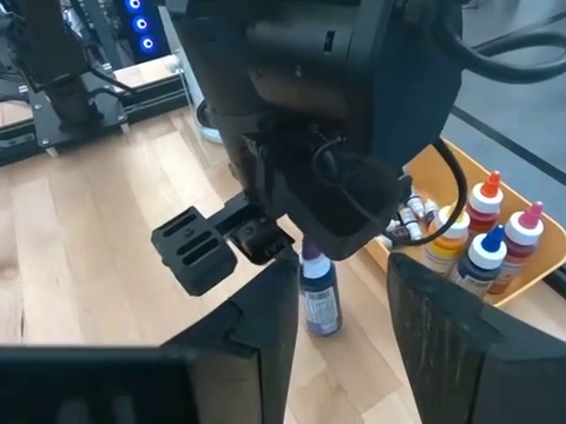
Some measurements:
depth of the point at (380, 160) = 141 mm
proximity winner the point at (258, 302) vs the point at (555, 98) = the point at (258, 302)
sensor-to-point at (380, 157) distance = 140 mm
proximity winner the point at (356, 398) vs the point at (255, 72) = the point at (255, 72)
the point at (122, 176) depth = 548 mm
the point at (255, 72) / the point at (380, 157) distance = 58 mm
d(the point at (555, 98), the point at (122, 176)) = 2435 mm
